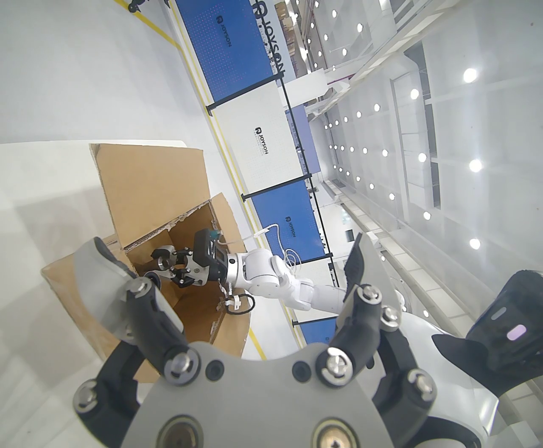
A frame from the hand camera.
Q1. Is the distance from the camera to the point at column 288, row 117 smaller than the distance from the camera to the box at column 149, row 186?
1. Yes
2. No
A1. 2.

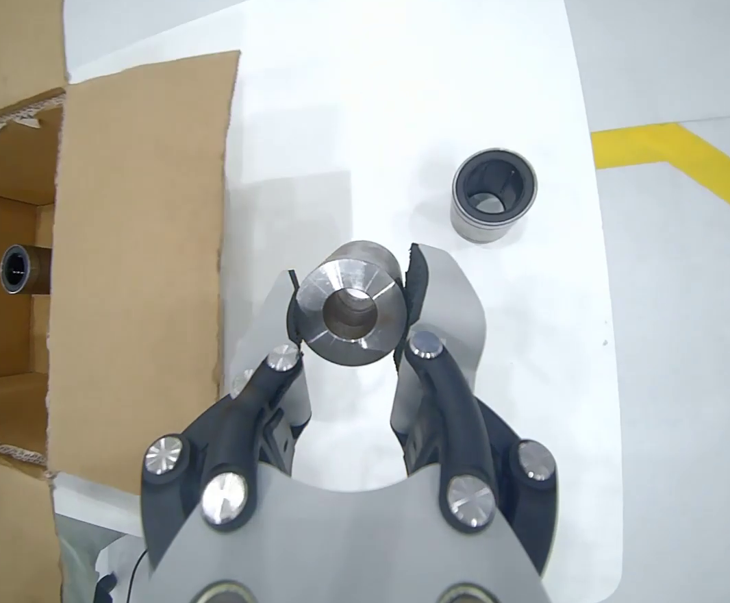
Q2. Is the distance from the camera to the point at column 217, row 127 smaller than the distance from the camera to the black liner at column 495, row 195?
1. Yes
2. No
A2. 1.

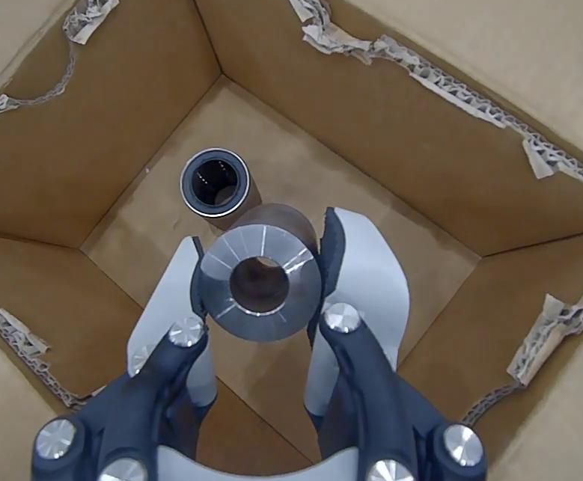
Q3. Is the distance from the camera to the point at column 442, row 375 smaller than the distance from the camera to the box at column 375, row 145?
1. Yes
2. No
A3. 1.

